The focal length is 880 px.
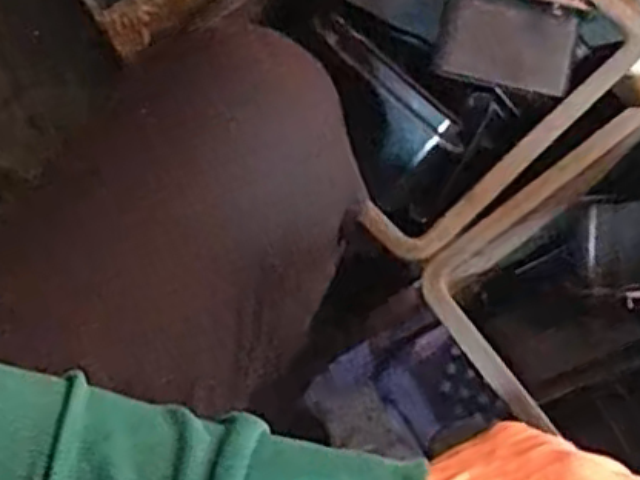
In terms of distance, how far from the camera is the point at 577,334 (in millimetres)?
673

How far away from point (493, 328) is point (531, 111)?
0.602ft

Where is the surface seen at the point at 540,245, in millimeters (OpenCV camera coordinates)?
(187, 5, 731)

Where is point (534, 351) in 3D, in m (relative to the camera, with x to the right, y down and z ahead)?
(0.169, 0.087, 0.684)

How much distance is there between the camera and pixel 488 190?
2.021 feet

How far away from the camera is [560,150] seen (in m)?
0.619

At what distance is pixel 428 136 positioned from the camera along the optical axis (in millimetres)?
606

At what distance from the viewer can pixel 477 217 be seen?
61.6cm

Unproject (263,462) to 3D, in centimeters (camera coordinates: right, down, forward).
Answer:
(-2.0, 8.3, 33.9)

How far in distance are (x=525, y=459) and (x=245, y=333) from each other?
21.7 centimetres

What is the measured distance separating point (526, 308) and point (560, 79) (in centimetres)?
18.8

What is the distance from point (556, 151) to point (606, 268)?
116 millimetres

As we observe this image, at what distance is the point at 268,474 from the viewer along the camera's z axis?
0.335 meters

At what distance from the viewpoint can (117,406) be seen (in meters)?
0.361

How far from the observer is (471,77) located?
2.109 feet

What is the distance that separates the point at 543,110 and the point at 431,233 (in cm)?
13.2

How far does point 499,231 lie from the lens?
0.620 metres
